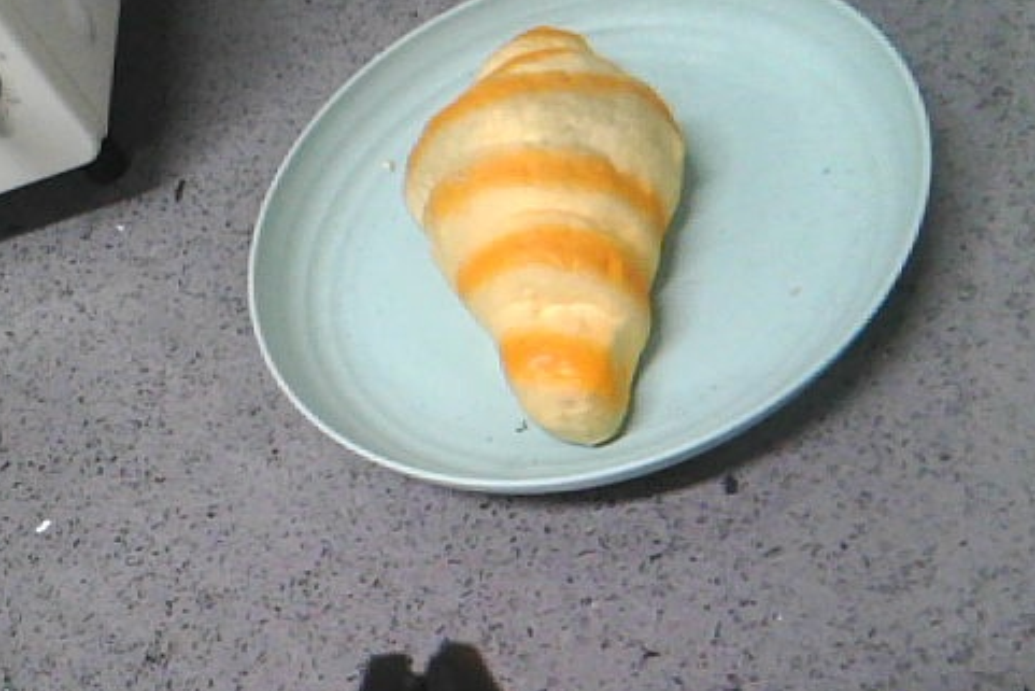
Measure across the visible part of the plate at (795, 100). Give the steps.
Physical span ≈ 19.5 cm
Edge pixels: (277, 380), (905, 66)
Span in the image = √((905 − 277)² + (380 − 66)²) = 702 px
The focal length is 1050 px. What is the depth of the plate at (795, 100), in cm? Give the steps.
Depth = focal length × physical span ÷ span in the image = 1050 × 19.5 ÷ 702 = 29.2 cm
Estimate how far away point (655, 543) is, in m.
0.271
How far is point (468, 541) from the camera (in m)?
0.289
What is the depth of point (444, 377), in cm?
31.8
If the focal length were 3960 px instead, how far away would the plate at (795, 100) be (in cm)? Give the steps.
Depth = focal length × physical span ÷ span in the image = 3960 × 19.5 ÷ 702 = 110.0 cm
